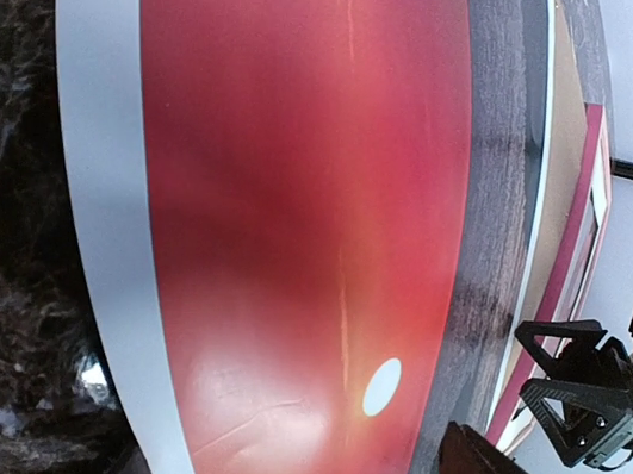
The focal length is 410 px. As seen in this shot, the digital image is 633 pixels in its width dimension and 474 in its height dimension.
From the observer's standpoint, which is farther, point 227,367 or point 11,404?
point 227,367

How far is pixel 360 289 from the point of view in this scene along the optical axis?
0.433ft

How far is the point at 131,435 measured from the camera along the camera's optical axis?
0.086m

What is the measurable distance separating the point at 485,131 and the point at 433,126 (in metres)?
0.048

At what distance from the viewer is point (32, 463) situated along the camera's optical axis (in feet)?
0.227

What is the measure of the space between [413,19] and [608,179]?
587mm

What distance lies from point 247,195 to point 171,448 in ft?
0.230

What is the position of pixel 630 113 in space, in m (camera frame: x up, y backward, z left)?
(0.235, -0.608, -0.610)

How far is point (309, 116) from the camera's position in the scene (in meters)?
0.100

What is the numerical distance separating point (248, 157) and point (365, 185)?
0.042 m

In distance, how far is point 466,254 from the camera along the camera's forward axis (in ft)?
0.609

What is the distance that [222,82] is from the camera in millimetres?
82

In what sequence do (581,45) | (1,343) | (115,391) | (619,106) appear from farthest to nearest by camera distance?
(619,106) > (581,45) > (115,391) > (1,343)

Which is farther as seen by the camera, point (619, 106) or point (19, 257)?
point (619, 106)

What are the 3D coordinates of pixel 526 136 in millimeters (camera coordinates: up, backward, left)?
(59, -217, -125)

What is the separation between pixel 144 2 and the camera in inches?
2.56

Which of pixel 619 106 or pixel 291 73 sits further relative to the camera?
pixel 619 106

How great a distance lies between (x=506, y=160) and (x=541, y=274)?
0.183 m

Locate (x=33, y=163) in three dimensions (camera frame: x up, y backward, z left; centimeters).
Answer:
(1.3, -6.0, 5.0)

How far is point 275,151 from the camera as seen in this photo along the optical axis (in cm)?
9.6

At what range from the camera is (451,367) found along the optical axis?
0.217m

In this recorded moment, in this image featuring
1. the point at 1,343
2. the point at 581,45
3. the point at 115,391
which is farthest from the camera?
the point at 581,45
